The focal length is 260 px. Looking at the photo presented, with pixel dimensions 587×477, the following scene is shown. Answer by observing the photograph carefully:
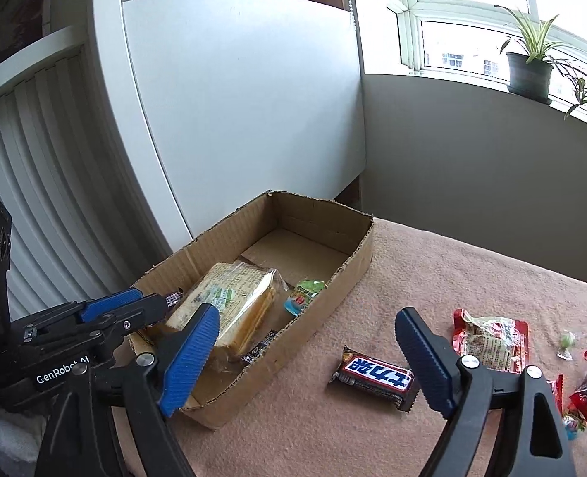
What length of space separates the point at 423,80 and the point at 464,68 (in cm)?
81.5

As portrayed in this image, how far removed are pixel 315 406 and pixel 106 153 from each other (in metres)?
0.436

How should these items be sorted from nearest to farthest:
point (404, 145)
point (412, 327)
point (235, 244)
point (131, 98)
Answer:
1. point (412, 327)
2. point (131, 98)
3. point (235, 244)
4. point (404, 145)

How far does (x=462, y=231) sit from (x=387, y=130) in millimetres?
403

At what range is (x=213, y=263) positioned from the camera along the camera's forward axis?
31.6 centimetres

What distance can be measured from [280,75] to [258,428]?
512 mm

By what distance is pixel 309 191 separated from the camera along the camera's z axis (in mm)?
581

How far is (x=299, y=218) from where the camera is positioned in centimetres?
34.7

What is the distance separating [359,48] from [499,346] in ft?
2.519

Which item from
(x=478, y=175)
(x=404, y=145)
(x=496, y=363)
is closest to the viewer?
(x=496, y=363)

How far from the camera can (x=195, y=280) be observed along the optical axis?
11.90 inches

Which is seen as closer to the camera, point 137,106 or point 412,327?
point 412,327

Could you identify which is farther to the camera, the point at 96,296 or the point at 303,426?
the point at 96,296

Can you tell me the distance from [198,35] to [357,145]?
1.872 feet

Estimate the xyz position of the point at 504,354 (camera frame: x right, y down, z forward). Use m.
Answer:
(0.199, 0.111, 0.160)

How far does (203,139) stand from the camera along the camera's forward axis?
327mm

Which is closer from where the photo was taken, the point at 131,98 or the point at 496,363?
the point at 496,363

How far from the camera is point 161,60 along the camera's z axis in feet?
0.750

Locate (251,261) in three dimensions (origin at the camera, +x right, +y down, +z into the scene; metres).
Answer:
(-0.056, 0.031, 0.332)

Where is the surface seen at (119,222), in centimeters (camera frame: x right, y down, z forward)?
(-30.2, -2.7, 36.7)

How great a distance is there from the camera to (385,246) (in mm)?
318

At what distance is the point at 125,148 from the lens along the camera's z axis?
0.767ft

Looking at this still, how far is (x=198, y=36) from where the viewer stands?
0.250 meters
